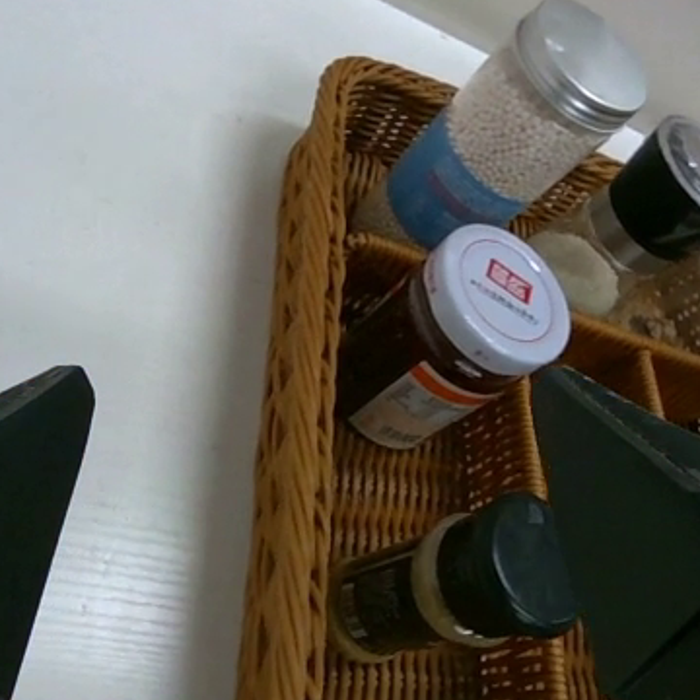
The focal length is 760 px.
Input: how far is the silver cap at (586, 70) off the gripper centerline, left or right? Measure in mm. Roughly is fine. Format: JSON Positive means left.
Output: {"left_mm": -102}
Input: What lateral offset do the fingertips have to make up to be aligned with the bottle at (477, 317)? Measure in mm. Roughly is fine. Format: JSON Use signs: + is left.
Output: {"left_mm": -57}
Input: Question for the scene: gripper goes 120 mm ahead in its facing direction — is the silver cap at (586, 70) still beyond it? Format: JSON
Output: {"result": true}
